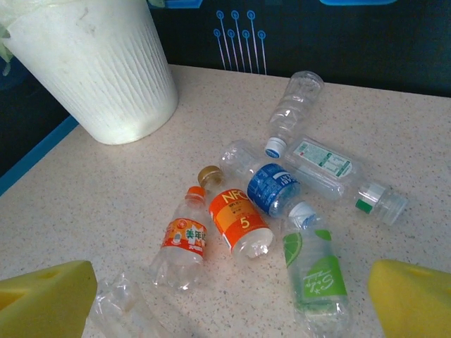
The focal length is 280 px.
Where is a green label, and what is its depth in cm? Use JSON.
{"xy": [323, 282], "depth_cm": 27.8}
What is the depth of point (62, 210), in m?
0.500
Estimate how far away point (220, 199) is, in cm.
36.8
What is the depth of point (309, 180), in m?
0.377
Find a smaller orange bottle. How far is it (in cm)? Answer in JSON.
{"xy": [248, 236], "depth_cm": 32.4}
